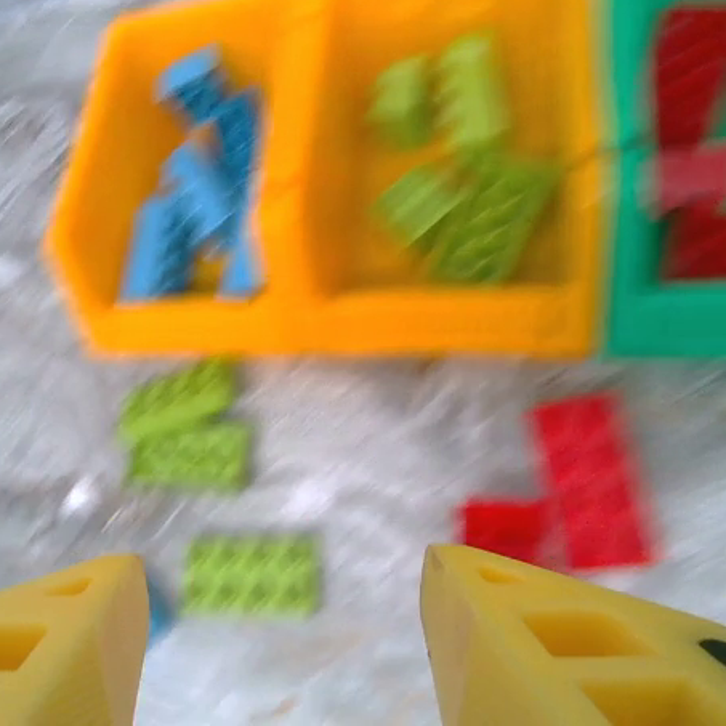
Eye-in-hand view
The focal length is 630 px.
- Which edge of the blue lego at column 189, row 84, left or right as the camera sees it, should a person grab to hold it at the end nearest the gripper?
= right
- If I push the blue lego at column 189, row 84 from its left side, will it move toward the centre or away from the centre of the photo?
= toward the centre
